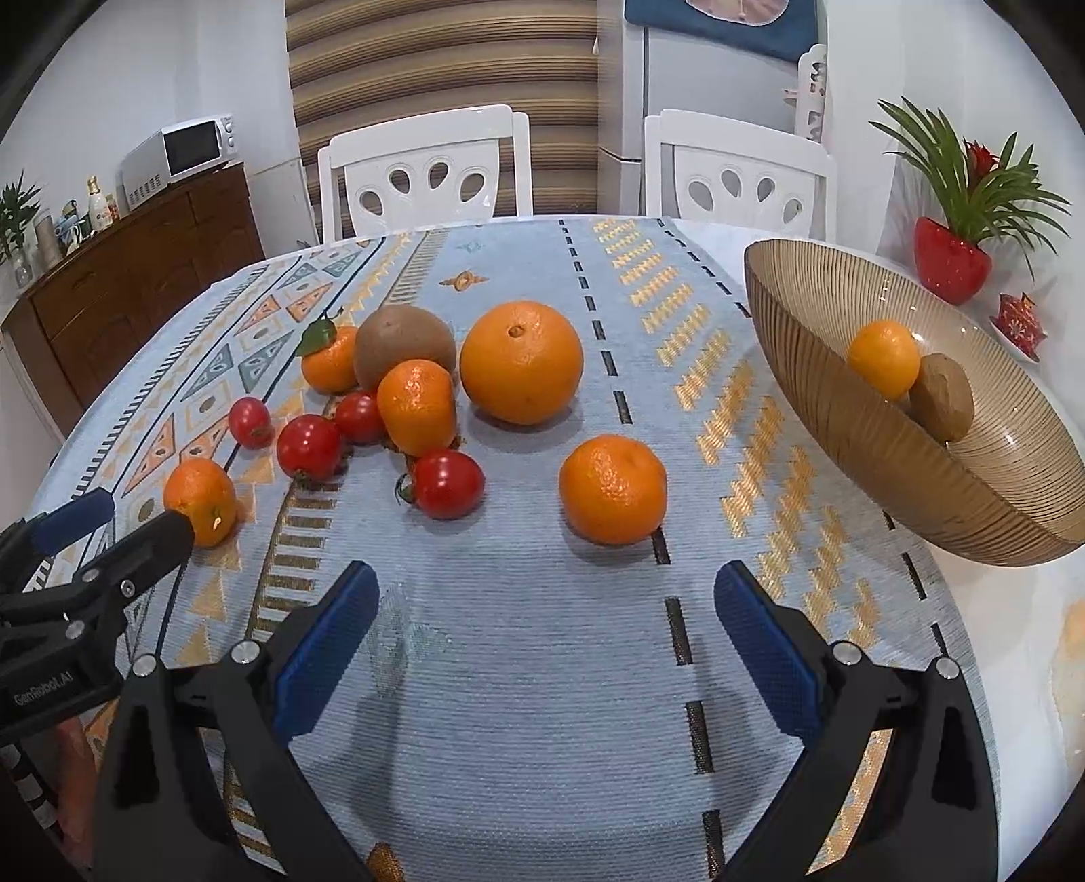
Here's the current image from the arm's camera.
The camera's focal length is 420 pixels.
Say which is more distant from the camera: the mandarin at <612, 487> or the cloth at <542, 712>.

The mandarin

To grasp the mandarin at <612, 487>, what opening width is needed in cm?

About 4.0 cm

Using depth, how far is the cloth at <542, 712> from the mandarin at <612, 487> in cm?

About 8.1 cm

